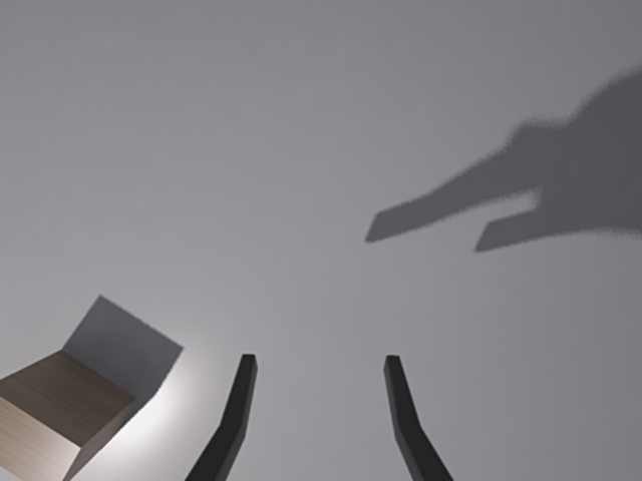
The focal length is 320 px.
Measured from the camera, the closer of pixel (28,214) and the block at (57,418) is the block at (57,418).
Measured from the camera, the closer of pixel (67,107) and pixel (55,465) is pixel (55,465).
The picture puts pixel (526,280) at a depth of 16.2 cm.
The picture puts pixel (555,236) at a depth of 15.9 cm.
Pixel (590,422) is at a depth of 16.7 cm.
